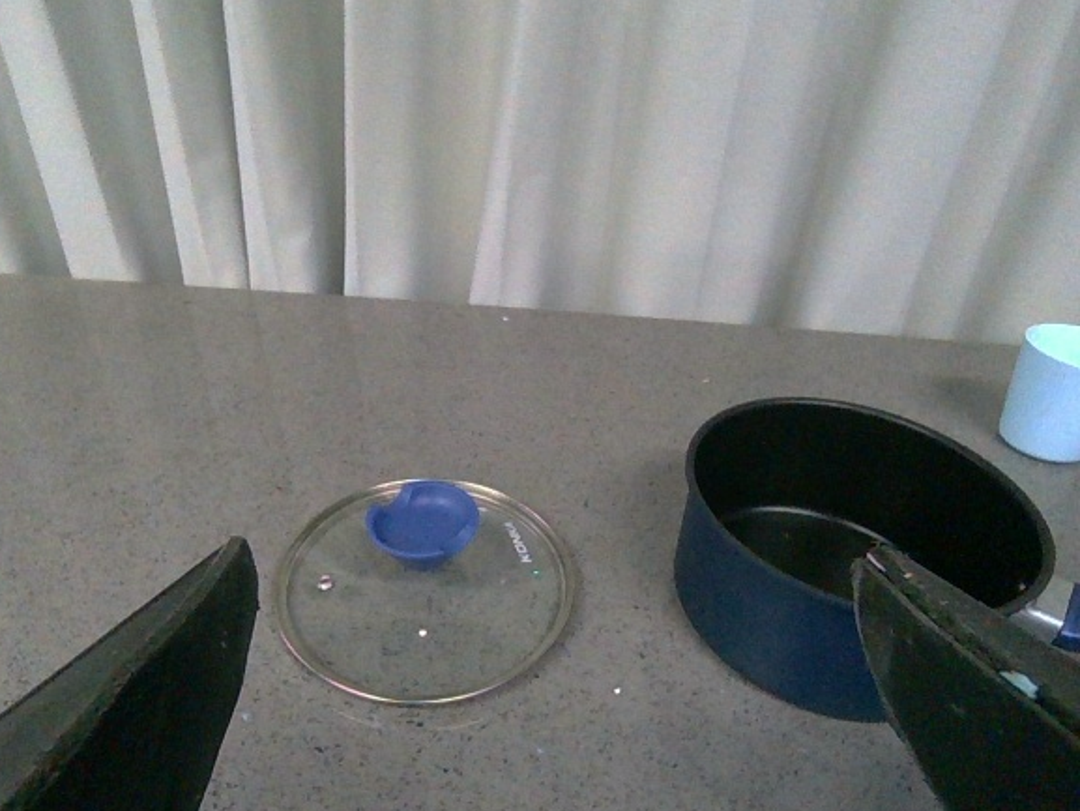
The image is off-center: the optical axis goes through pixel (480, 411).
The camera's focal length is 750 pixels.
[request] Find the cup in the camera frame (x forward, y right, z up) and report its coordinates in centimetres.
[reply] [53.0, 40.1, -0.5]
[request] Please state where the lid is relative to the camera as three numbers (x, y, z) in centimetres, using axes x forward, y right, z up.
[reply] [42.1, -3.0, -10.1]
